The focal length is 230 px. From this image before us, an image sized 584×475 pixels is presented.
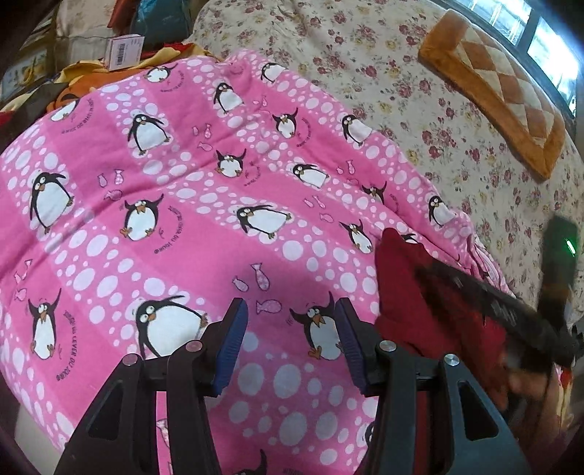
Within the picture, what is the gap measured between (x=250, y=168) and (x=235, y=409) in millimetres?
267

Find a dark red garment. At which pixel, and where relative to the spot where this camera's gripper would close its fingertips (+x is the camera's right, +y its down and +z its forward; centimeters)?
(405, 292), offset (11.4, 1.2, 7.1)

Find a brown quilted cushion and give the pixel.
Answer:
(504, 95)

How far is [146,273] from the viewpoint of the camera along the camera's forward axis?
5.75 inches

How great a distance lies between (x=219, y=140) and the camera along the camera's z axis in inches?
10.75

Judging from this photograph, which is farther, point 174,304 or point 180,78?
point 180,78

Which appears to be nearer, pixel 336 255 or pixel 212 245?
pixel 212 245

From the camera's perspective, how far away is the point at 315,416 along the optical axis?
119 millimetres

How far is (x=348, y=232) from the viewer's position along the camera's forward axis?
0.262 metres

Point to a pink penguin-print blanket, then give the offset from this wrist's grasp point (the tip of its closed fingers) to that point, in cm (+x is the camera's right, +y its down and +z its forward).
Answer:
(204, 204), offset (-8.9, -7.6, 8.4)

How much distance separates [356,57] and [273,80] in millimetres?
173

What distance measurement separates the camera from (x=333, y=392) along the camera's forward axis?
0.440 feet

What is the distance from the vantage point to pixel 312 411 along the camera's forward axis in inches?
4.76

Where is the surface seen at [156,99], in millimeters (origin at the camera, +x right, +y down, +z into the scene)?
(-169, -182, 198)

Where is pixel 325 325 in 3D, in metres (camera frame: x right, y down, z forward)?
(0.027, 0.064, 0.171)

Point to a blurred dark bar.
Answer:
(510, 310)

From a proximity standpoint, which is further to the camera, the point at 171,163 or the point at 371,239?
the point at 371,239

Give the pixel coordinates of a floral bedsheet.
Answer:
[365,47]

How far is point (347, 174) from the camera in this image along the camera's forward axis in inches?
13.60

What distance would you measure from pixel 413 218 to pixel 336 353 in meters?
0.267

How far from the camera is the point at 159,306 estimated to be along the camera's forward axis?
0.131 m
